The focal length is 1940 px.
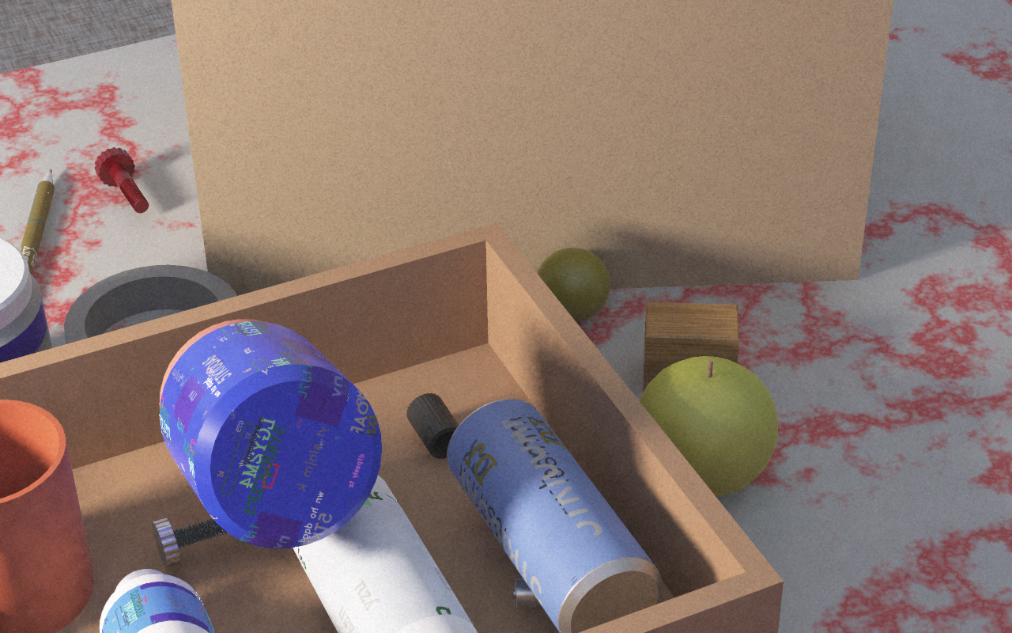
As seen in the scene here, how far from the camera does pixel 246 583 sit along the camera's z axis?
95.4 centimetres

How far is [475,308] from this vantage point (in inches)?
42.48

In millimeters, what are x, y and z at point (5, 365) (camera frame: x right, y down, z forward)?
(-251, 24, 975)

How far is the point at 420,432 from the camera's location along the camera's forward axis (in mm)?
1022

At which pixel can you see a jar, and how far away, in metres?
(269,434), 0.851 metres

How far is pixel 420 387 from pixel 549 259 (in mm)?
106

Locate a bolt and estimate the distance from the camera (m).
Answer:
(181, 538), 0.958 m

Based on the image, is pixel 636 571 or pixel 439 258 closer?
pixel 636 571

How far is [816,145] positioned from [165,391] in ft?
1.304

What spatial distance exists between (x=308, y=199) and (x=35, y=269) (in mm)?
189

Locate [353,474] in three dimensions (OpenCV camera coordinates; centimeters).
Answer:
(-6.9, 7.1, 87.0)

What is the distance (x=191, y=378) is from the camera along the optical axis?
2.911 ft

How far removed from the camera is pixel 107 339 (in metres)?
0.990

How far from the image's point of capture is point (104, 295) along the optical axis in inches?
43.49

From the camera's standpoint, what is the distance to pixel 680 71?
1.051 meters

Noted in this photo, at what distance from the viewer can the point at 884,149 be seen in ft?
4.111

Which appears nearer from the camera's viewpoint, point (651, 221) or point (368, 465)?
point (368, 465)

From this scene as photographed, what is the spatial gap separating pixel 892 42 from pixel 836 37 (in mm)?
333

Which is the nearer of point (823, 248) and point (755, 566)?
point (755, 566)
